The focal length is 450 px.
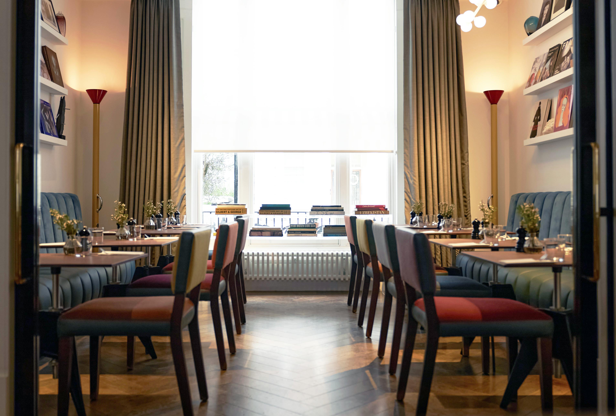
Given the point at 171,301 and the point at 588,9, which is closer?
the point at 588,9

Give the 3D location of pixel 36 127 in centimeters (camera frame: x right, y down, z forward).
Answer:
(-98, -29, 164)

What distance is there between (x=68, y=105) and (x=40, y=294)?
3.14 meters

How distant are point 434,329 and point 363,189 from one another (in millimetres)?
3841

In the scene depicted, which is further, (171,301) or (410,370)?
(410,370)

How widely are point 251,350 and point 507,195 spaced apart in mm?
3765

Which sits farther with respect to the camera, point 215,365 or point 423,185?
point 423,185

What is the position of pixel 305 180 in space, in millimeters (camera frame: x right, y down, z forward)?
(-32, -341, 5660)

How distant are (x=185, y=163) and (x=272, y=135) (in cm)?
107

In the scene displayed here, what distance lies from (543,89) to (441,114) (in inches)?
42.0

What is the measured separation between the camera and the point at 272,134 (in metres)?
5.45

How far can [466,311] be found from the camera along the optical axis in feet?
6.53

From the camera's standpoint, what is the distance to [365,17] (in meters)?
5.48

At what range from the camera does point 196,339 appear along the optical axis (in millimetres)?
2262

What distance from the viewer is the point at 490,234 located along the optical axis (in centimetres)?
315

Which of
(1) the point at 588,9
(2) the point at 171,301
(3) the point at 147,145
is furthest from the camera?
(3) the point at 147,145

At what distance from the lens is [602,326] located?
159 cm

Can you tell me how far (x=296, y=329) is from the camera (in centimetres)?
368

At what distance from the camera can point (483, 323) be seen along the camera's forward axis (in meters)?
1.94

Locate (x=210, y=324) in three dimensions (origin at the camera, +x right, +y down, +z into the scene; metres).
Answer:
(-0.83, 0.99, 3.88)

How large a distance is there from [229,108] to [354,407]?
4.06 metres

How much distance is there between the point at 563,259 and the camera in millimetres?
2139

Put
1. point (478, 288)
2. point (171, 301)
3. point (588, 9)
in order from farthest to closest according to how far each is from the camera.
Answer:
point (478, 288) → point (171, 301) → point (588, 9)
